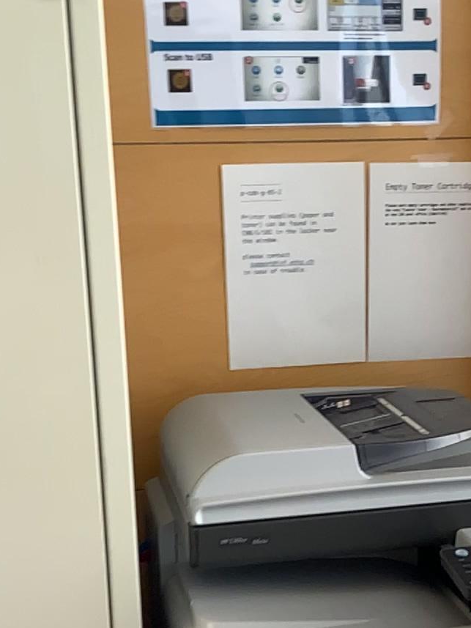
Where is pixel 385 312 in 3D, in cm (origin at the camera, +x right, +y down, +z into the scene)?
(23, 0, 177)

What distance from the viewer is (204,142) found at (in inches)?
66.4

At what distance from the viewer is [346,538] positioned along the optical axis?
1365 mm

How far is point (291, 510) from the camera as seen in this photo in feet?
4.22

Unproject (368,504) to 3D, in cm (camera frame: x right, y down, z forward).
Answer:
(15, 22, 131)

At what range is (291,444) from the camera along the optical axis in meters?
1.37

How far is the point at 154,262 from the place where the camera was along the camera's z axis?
169cm

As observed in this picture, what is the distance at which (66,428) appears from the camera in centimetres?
120

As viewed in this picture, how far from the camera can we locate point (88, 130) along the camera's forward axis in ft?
3.81

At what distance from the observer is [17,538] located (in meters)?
1.20

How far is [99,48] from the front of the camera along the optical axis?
120 cm
